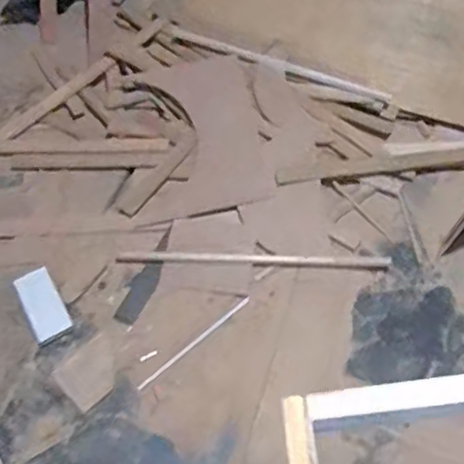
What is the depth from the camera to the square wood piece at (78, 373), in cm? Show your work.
Edges: (55, 388), (109, 338)
Real size parallel to the image plane ≈ 18.1 cm
Size in pixels = √((109 - 55)² + (388 - 338)²) = 74 px
Focal length ≈ 630 px
Distance = focal length × real size / size in pixels = 630 × 18.1 / 74 = 154.1 cm
